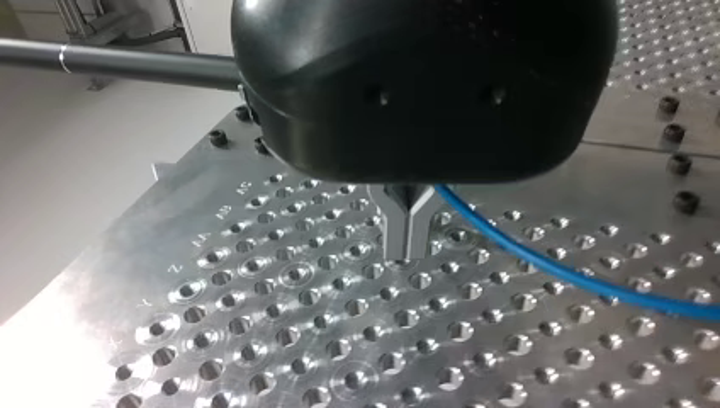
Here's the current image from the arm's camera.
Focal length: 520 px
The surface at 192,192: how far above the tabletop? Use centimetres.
Its height is 0.0 cm.
